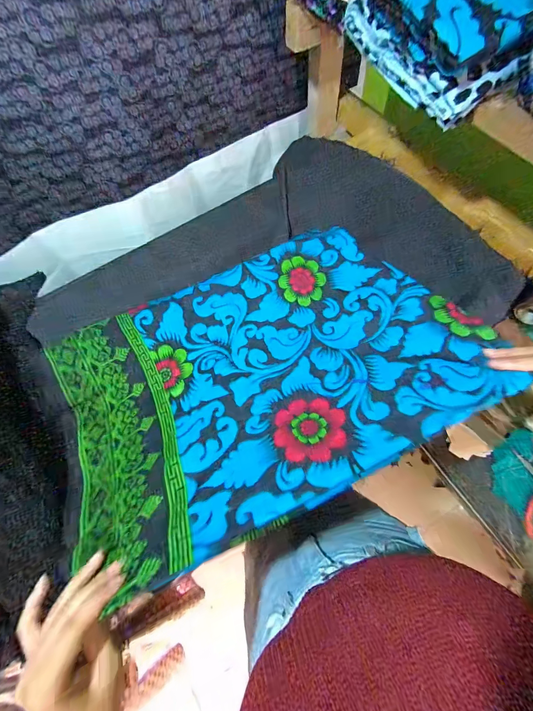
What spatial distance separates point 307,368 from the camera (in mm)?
393

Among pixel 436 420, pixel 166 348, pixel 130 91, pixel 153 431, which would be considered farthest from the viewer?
pixel 130 91

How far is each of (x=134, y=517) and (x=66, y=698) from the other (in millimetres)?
117

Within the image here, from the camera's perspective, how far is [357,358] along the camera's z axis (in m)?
0.377

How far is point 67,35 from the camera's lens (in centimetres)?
43.9

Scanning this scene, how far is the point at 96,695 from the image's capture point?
23.5 centimetres

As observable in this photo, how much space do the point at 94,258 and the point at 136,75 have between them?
0.394 m

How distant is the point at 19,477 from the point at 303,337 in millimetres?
376

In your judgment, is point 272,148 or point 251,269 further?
point 272,148

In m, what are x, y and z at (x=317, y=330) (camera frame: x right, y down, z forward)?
(0.071, -0.035, 0.428)

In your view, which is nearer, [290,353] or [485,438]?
[290,353]

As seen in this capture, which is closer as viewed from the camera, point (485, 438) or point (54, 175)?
point (54, 175)

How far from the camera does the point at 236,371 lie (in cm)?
41.4

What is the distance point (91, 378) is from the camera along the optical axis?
44.7cm

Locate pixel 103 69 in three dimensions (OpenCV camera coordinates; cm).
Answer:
(-26.0, -45.7, 48.8)

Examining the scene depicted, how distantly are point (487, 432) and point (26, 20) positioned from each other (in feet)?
3.332

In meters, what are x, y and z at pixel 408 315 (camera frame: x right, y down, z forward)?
(0.181, -0.051, 0.390)

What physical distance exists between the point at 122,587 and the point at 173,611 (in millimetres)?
531

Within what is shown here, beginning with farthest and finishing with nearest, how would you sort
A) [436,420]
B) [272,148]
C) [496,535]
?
[272,148] > [496,535] > [436,420]

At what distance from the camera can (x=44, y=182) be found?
1.922 ft

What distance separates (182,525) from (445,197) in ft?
2.296

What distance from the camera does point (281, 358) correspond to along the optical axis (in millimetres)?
418

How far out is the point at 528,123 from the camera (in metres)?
0.327
